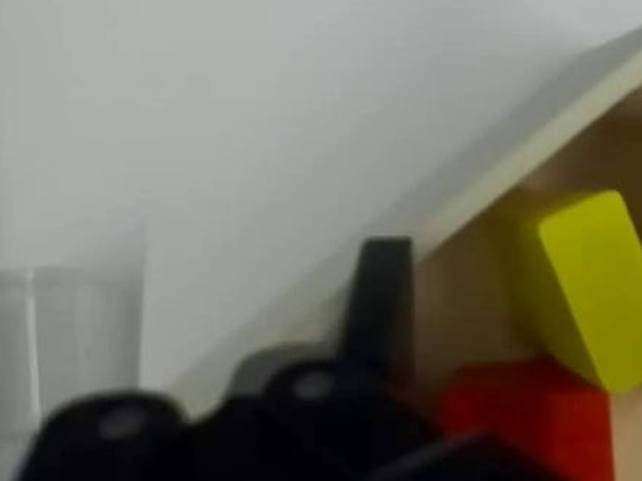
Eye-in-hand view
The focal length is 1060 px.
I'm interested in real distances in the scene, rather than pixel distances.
the spot at (467, 287) ↔ the spot at (92, 165) distance ... 80 millimeters
depth to the spot at (455, 396) ... 209 millimeters
the spot at (425, 7) z distance from camera ... 222 millimeters
the spot at (52, 306) camera distance ... 215 millimeters
3D distance between the spot at (107, 210) and the spot at (455, 396) ... 79 millimeters
